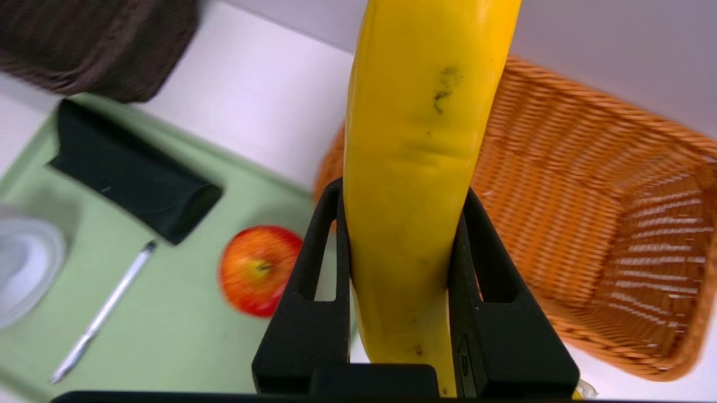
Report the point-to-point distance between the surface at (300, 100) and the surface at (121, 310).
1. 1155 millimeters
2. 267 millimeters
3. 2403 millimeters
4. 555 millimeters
2. 267 millimeters
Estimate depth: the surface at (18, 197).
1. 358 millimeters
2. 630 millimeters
1. 358 millimeters
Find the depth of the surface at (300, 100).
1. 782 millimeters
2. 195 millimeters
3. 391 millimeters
3. 391 millimeters
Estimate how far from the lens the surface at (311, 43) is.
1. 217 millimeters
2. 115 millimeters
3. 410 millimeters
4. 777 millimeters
3. 410 millimeters
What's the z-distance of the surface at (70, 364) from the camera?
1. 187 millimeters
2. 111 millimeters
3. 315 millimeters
3. 315 millimeters
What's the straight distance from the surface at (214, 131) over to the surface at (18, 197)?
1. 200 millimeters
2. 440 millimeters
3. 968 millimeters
1. 200 millimeters
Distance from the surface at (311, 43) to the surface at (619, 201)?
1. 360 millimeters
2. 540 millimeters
1. 360 millimeters
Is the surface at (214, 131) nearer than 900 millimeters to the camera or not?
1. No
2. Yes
2. Yes
